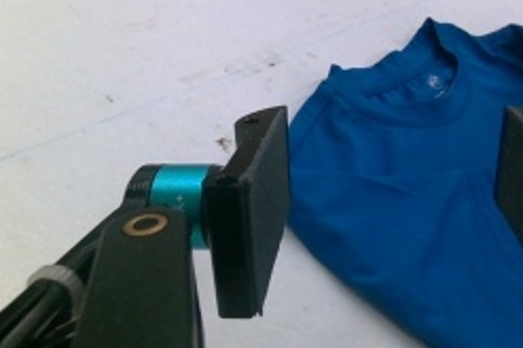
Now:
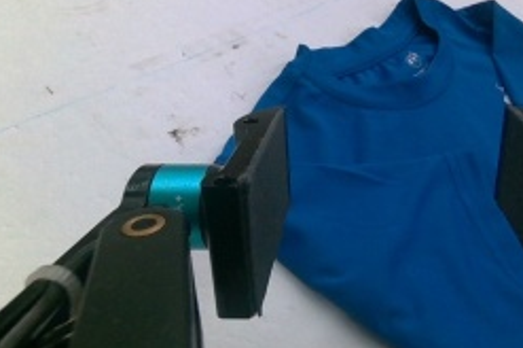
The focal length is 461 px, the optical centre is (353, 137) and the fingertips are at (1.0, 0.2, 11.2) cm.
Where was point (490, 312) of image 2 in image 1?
[510, 313]
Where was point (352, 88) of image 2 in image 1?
[379, 106]
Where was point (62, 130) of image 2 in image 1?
[123, 135]
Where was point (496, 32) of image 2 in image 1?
[511, 58]
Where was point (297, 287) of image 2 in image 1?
[334, 284]
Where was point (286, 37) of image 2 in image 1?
[317, 57]
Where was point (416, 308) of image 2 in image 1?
[443, 306]
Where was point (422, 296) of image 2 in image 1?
[449, 296]
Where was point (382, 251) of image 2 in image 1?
[411, 255]
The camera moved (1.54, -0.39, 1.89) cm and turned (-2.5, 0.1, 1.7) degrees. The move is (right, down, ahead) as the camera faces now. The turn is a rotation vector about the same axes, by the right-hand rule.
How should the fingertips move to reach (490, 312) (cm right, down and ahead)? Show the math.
Match in image 1: (510, 313)
Lens distortion: small
Without the rotation = (510, 313) rotated by (2.5, -0.1, -1.7) degrees = (511, 286)
Shift in y = 286 - 312 = -26 px
Pixels from centre = 286 - 137 = 149 px
Depth = (focal length * move down - pixels from centre * move ahead) / shift = (461 * (-0.39) - 149 * 1.89) / (-26) = (-179.79 - 281.61) / (-26) = -461.4 / (-26) = 17.7 cm
Right of the camera = (x - centre x) * depth / focal length = (490 - 353) * 17.7 / 461 = 5.3 cm
Down from the camera = (y - centre y) * depth / focal length = (312 - 137) * 17.7 / 461 = 6.7 cm
Offset = (right, down, depth) - fingertips = (5.3, 6.7, 17.7) - (1.0, 0.2, 11.2) = (4.3, 6.5, 6.5) cm
Would closing now pinch that exact spot? no
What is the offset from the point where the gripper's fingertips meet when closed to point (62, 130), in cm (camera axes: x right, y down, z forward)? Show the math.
Match in image 1: (123, 135)
Lens distortion: small
Without the rotation = (123, 135) rotated by (2.5, -0.1, -1.7) degrees = (122, 122)
Shift in x = 122 - 62 = 60 px
Pixels from centre = 122 - 353 = -231 px
Depth = (focal length * move right - pixels from centre * move ahead) / shift = (461 * 1.54 - (-231) * 1.89) / 60 = (709.94 - (-436.59)) / 60 = 1146.53 / 60 = 19.1 cm
Right of the camera ≈ -12.2 cm
Down from the camera ≈ -0.3 cm
Offset = (right, down, depth) - fingertips = (-12.2, -0.3, 19.1) - (1.0, 0.2, 11.2) = (-13.2, -0.5, 7.9) cm
Would closing now pinch that exact spot? no
